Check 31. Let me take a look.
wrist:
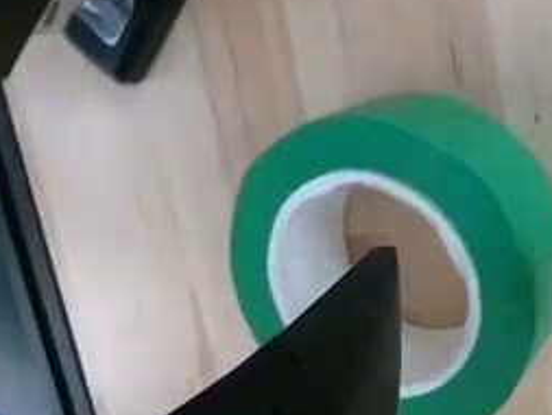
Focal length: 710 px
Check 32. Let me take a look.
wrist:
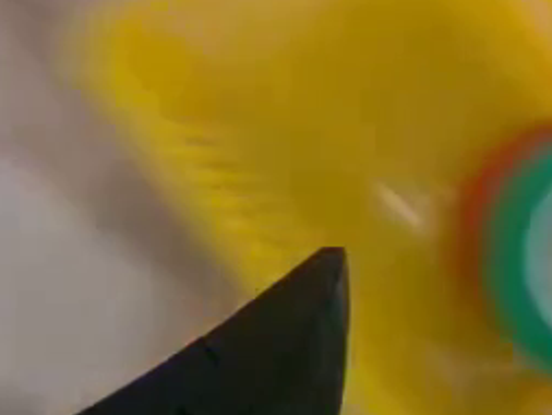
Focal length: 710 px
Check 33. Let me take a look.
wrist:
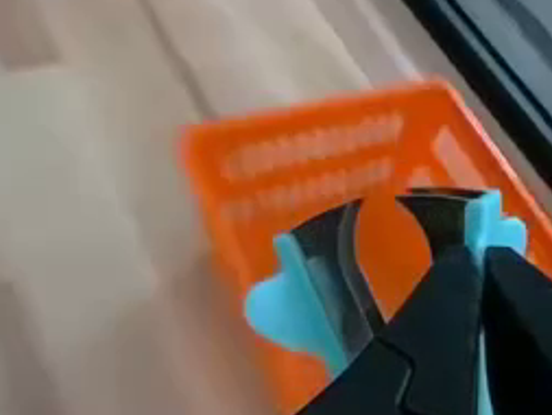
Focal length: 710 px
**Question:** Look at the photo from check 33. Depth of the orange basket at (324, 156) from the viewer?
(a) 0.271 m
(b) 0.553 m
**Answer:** a

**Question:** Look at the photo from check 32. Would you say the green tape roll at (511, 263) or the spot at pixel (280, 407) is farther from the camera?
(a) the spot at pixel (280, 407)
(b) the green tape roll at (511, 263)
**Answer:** b

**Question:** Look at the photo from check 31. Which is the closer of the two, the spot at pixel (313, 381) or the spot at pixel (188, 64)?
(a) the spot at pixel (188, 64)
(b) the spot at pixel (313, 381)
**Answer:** b

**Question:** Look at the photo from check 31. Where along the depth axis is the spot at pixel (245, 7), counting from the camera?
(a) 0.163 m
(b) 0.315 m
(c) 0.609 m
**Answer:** a

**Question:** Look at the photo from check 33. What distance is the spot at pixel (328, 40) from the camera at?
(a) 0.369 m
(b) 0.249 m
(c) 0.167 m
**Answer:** a

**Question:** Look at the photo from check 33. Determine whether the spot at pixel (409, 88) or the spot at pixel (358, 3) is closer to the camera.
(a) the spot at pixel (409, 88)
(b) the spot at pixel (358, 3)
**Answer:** a

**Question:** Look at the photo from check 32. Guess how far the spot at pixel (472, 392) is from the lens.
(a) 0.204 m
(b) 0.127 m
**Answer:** a

